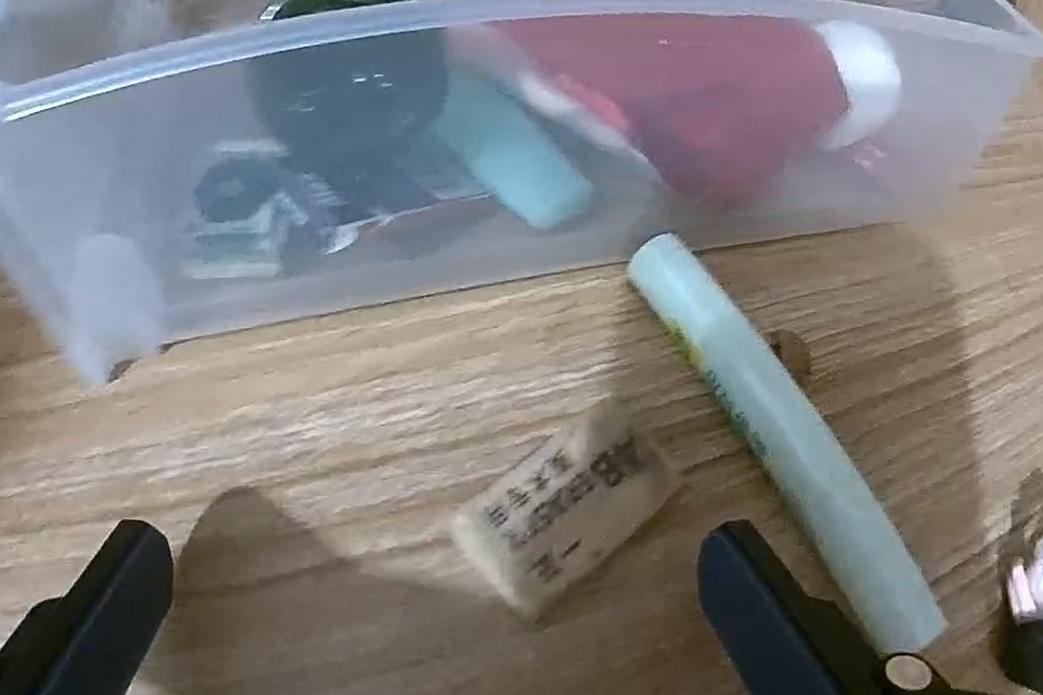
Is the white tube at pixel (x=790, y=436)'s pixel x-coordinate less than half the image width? no
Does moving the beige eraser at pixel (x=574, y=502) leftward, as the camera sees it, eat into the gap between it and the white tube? no
